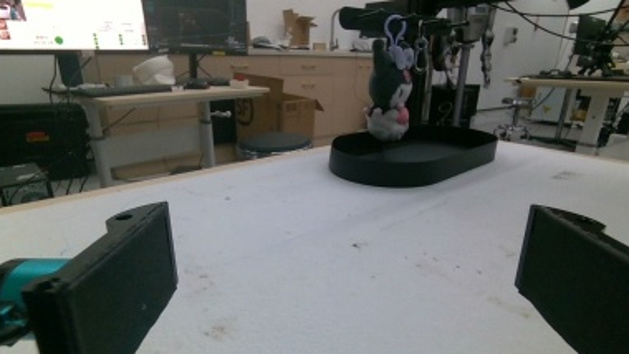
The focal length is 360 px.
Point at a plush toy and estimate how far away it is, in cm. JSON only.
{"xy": [393, 58], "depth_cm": 47.1}
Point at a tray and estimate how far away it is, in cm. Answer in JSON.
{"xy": [412, 164], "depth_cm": 40.0}
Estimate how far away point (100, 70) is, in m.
1.725
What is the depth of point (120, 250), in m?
0.068
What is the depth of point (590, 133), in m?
2.113
